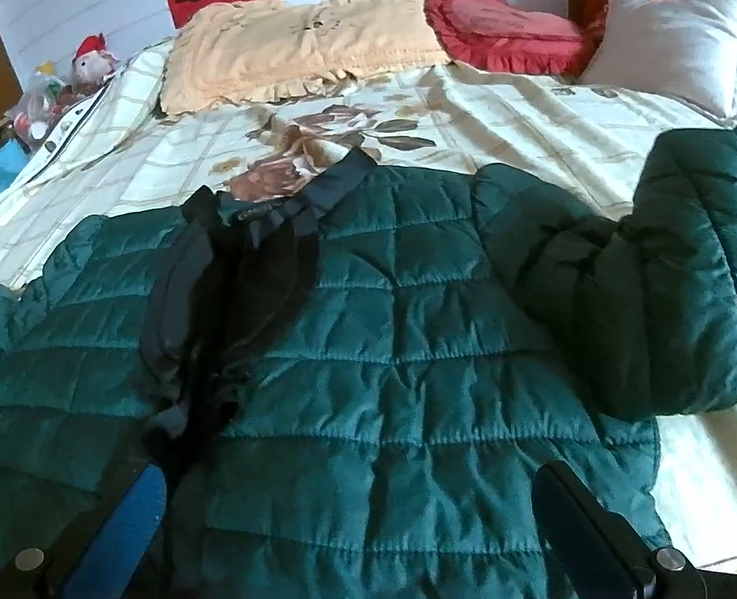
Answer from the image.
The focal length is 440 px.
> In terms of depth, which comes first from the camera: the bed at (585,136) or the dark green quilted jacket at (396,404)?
The dark green quilted jacket
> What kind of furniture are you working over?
A bed.
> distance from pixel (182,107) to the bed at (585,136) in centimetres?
Approx. 82.3 centimeters
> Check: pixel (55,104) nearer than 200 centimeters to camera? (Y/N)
Y
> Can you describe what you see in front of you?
A dark green quilted jacket is spread out between my two gripper fingers, with one sleeve bunched up on the right and darker fabric around its front opening. Behind it are a pale checked cover with a floral print and several pillows in peach, red and whitish colours. Some toys are gathered at the upper left.
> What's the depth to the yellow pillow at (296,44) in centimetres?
Approx. 83.4 centimeters
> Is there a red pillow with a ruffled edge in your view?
Yes, at the back.
